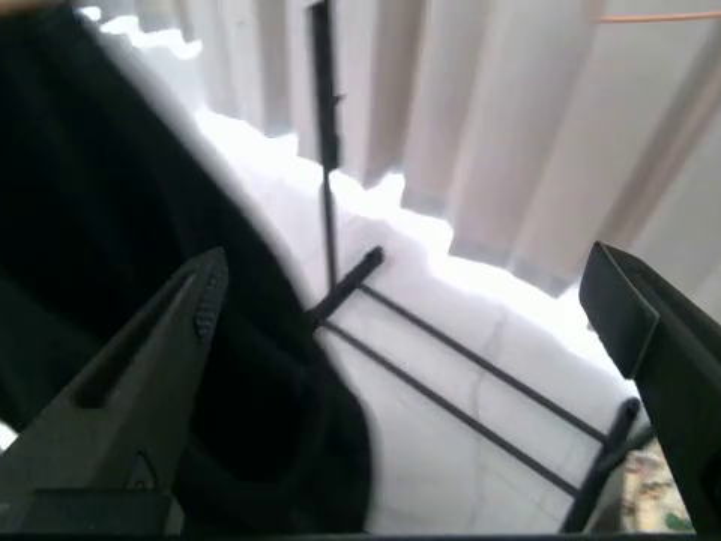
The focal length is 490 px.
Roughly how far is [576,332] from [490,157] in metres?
0.485

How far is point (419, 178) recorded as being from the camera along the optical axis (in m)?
1.268

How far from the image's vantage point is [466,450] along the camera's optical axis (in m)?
1.050

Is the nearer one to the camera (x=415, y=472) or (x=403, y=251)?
(x=415, y=472)

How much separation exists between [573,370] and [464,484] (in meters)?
0.379

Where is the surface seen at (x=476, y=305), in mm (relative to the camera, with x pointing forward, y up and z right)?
(1243, -90, 298)

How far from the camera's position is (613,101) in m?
0.828

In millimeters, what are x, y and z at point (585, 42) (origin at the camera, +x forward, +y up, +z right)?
(800, 384, 378)

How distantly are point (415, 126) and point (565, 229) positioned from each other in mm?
427

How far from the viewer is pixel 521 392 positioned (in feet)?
3.671

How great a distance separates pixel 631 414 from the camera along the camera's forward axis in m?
1.067

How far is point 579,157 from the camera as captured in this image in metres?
0.933

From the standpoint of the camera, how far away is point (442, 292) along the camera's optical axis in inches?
49.97

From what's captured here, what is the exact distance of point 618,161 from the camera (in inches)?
34.95

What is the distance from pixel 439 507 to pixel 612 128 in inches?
31.74

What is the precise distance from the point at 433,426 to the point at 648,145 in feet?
2.329

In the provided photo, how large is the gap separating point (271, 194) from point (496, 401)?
0.855 m

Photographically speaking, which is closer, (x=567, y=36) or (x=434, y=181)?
(x=567, y=36)

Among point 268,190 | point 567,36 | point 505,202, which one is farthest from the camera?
point 268,190

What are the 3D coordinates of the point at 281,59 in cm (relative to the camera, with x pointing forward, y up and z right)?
(140.8, 61.7, -23.2)

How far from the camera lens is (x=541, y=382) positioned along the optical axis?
1.128 metres

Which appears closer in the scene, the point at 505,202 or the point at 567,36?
the point at 567,36

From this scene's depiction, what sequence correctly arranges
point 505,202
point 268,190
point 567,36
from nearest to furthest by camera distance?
1. point 567,36
2. point 505,202
3. point 268,190
